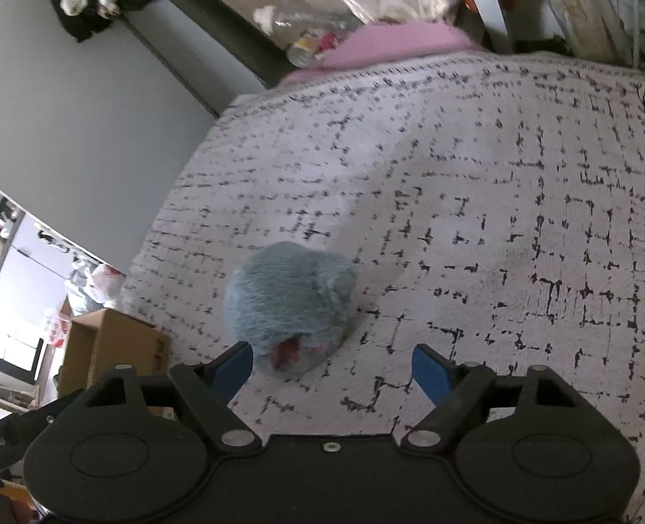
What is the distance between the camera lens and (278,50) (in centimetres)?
57.5

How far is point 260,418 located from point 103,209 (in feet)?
4.342

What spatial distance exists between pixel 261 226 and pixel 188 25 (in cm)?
118.0

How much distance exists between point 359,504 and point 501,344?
6.24 inches

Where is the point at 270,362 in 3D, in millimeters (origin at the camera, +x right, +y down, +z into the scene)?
(-35, 67, 204)

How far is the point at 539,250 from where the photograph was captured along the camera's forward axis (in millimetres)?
172

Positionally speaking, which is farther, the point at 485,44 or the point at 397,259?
the point at 485,44

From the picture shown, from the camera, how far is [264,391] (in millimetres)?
234

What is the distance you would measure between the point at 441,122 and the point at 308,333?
228 mm

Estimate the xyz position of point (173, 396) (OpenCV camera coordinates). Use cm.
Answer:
(-4.2, 3.7, 7.6)

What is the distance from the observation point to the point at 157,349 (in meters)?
0.317

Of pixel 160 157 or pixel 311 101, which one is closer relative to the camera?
pixel 311 101

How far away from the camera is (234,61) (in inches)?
42.20

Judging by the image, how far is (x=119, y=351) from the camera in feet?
0.898

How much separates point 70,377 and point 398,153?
0.495m

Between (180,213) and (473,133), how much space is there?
41.5 cm

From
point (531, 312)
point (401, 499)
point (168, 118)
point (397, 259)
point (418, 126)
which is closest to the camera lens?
point (401, 499)

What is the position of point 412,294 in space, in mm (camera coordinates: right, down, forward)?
(60, 22, 206)

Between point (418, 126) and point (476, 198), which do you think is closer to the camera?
point (476, 198)

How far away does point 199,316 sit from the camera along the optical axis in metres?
0.332

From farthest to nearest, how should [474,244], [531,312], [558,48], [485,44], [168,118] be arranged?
1. [168,118]
2. [558,48]
3. [485,44]
4. [474,244]
5. [531,312]

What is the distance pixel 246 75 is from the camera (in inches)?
44.51

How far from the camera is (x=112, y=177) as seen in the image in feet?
3.699
